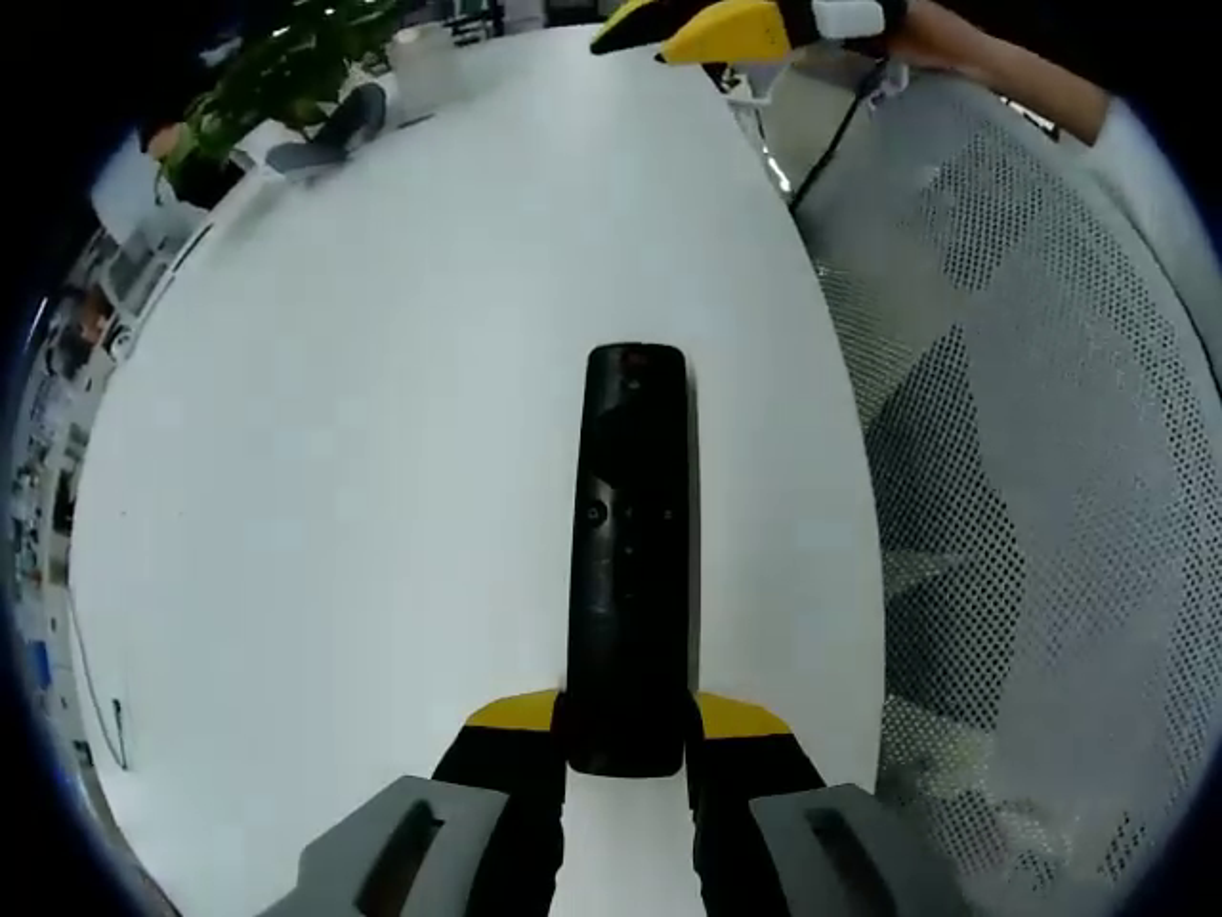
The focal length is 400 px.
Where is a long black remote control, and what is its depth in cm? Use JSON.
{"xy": [625, 705], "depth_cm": 10.4}
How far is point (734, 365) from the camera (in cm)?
16.5
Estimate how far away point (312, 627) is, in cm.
13.1
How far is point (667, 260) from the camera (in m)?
0.184
